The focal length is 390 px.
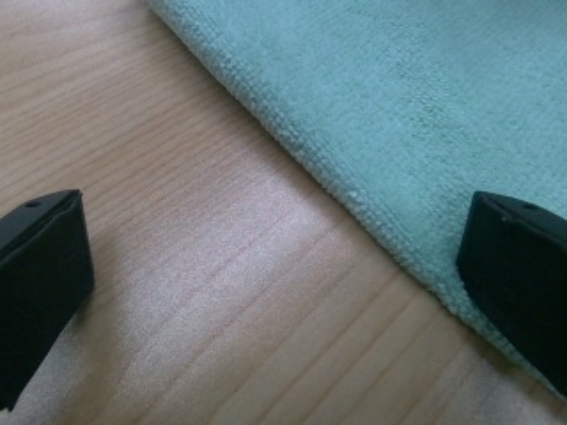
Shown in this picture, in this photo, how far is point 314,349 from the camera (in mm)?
91

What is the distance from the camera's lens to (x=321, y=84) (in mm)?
108

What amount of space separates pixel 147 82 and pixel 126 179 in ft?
0.114

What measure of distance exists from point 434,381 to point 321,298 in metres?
0.032

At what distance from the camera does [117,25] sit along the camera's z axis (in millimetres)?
126

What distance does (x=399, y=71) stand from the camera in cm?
11.6

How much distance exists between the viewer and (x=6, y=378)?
0.057 meters

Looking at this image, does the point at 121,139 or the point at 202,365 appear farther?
the point at 121,139

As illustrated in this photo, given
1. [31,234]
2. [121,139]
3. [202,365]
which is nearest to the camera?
[31,234]

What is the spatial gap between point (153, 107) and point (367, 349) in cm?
9.0

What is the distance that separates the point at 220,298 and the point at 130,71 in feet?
0.256

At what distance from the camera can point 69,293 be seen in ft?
0.239

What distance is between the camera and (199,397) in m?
0.084

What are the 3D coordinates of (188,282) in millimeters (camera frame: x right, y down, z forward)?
(-24, 17, 94)

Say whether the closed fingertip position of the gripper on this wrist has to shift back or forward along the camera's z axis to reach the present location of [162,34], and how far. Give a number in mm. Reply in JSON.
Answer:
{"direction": "forward", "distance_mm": 18}

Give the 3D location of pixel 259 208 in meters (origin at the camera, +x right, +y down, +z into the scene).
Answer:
(-0.007, -0.001, 0.104)

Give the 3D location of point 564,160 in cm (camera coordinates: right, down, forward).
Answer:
(7.4, -1.4, 10.8)

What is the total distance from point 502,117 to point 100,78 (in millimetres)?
119

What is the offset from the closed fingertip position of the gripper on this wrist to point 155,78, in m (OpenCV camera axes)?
(-0.036, -0.038, 0.010)

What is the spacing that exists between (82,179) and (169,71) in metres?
0.045

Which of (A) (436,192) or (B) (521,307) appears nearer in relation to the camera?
(B) (521,307)

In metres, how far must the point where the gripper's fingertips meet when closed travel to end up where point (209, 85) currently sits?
0.041

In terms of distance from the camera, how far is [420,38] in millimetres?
124

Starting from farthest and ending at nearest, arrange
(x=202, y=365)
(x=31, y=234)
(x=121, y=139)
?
(x=121, y=139) → (x=202, y=365) → (x=31, y=234)

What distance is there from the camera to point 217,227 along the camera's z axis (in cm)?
10.1

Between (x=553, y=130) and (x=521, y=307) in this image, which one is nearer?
(x=521, y=307)

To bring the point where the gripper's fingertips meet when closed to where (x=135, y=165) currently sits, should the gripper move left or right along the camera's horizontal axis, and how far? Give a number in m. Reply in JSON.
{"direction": "left", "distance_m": 0.037}
